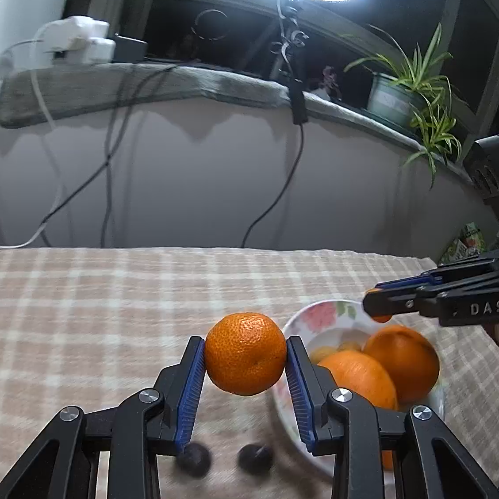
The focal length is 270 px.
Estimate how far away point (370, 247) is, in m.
0.629
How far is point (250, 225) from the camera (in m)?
0.499
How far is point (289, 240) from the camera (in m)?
0.551
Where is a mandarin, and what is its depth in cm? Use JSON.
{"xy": [246, 354], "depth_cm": 10.6}
